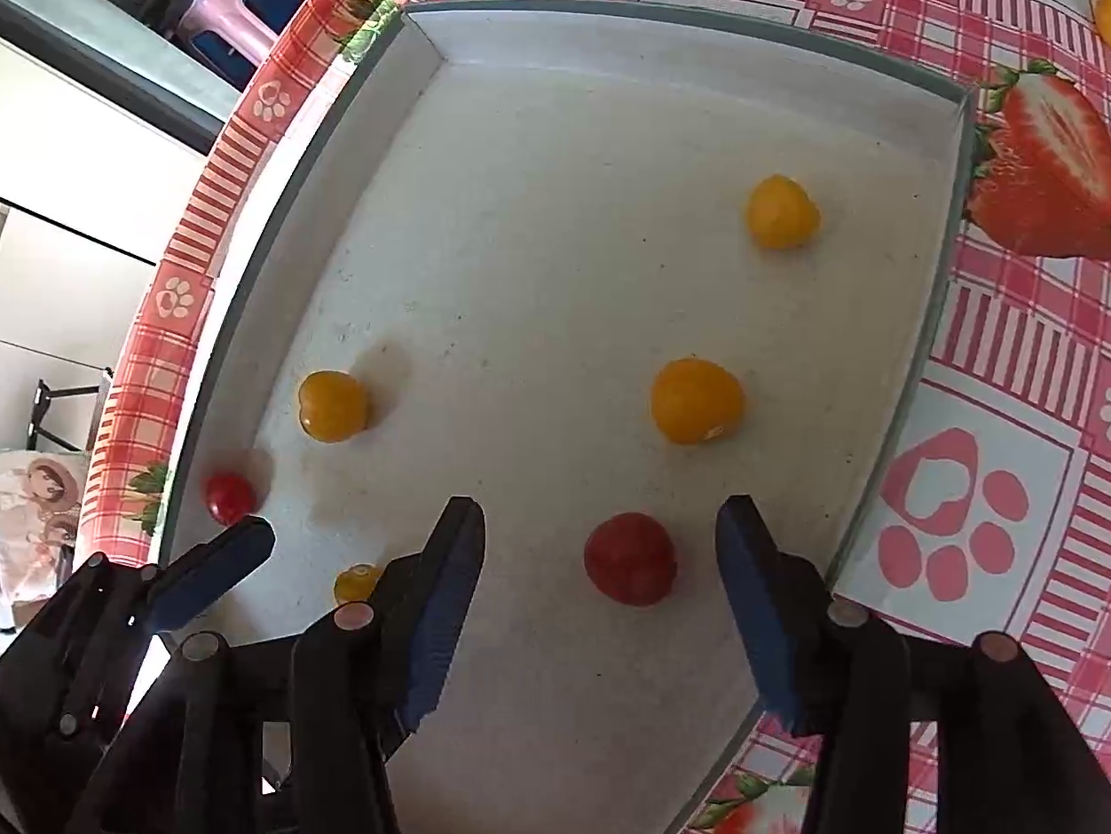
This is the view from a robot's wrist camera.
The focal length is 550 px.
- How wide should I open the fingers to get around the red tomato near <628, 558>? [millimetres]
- about 22 millimetres
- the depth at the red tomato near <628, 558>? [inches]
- about 4.8 inches
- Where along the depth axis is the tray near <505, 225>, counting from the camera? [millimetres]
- about 173 millimetres
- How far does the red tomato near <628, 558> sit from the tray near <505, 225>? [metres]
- about 0.111 metres
